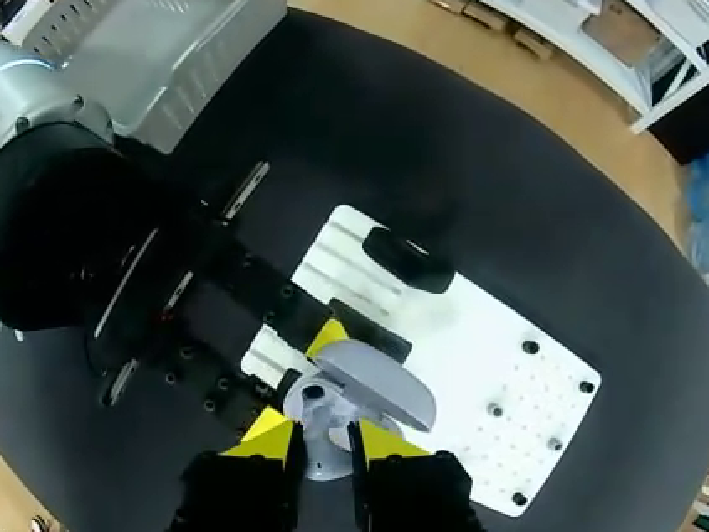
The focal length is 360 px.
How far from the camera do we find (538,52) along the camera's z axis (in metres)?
1.164

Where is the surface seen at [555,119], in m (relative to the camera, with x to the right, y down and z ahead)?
(0.791, -0.589, 1.152)

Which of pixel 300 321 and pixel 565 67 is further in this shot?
pixel 565 67

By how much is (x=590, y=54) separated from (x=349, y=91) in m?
1.442

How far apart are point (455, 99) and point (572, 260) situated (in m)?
0.190

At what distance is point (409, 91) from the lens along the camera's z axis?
31.0cm

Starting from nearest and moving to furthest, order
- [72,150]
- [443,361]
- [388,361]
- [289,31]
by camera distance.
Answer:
[72,150]
[388,361]
[443,361]
[289,31]

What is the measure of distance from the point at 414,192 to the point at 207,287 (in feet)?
0.626

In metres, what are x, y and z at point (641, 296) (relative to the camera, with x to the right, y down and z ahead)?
(0.311, 0.024, 0.290)

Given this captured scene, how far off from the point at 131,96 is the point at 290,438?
39.6cm

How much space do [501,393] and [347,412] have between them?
0.196 metres

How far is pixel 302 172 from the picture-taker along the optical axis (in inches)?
11.55

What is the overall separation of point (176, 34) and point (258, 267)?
37.8 cm

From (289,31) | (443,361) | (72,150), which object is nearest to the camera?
(72,150)

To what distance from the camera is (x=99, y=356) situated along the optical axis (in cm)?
11.9

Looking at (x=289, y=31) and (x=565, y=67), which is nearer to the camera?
(x=289, y=31)

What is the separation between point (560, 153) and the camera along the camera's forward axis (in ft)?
1.011

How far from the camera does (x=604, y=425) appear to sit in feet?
0.884

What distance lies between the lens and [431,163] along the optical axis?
0.981 ft

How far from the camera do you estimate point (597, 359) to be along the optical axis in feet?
0.915

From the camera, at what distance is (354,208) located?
11.41 inches

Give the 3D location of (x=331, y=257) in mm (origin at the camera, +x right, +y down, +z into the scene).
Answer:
(-18, -7, 276)

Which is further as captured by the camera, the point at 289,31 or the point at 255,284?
the point at 289,31
